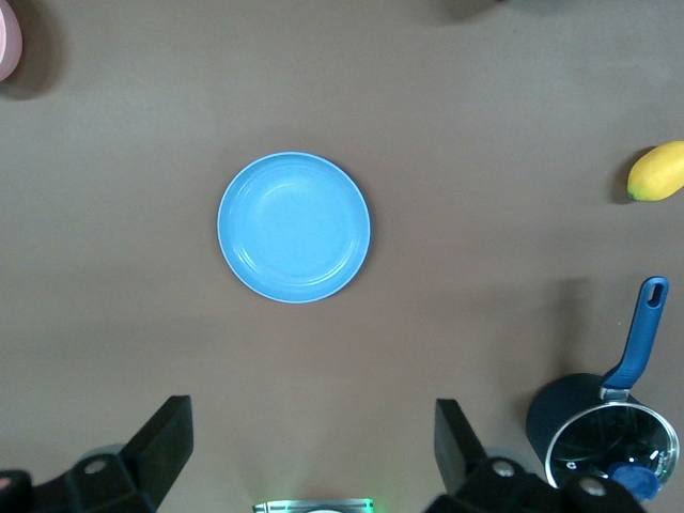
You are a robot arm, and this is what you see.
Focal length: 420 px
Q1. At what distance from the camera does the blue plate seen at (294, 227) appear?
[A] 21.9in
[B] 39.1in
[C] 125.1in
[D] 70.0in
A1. A

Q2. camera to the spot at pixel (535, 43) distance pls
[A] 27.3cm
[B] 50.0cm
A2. B

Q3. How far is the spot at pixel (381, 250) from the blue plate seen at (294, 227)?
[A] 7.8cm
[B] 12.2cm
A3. B

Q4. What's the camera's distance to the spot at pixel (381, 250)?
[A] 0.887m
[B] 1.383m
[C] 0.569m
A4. C

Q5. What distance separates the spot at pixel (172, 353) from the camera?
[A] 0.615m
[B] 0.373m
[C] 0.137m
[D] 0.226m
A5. A

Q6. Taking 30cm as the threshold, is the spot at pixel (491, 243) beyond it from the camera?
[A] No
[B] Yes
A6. B

